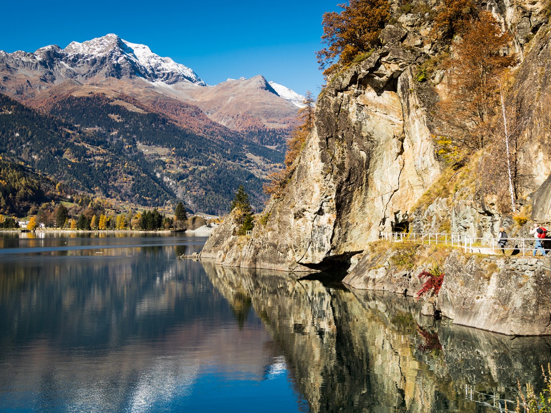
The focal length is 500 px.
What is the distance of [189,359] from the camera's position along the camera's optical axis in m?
32.1

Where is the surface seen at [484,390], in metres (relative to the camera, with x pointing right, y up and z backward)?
(10.43, -9.22, -24.63)

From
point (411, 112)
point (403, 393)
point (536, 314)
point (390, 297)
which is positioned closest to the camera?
point (403, 393)

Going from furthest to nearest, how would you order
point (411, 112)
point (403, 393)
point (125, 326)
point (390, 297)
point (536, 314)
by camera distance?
1. point (411, 112)
2. point (390, 297)
3. point (125, 326)
4. point (536, 314)
5. point (403, 393)

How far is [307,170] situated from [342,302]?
24.9 meters

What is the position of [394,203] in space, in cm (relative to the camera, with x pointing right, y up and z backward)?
(1584, 36, -6612)

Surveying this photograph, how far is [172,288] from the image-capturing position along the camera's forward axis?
2638 inches

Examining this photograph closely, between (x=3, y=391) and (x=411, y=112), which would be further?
(x=411, y=112)

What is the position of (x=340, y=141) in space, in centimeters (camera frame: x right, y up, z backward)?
(911, 901, -6923)

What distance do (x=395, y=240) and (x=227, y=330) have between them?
2519 cm

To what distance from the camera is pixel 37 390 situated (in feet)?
86.5

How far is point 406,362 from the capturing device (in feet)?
98.3

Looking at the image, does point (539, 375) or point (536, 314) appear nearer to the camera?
point (539, 375)

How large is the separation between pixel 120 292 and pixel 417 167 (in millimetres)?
41036

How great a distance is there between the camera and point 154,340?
3793 centimetres

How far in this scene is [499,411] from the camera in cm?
2188

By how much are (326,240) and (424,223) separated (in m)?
16.9

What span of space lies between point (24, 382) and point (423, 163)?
4906cm

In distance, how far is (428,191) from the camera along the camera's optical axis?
59920mm

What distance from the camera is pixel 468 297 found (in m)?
35.5

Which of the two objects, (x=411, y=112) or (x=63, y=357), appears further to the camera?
(x=411, y=112)

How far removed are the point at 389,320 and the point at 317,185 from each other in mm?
30779
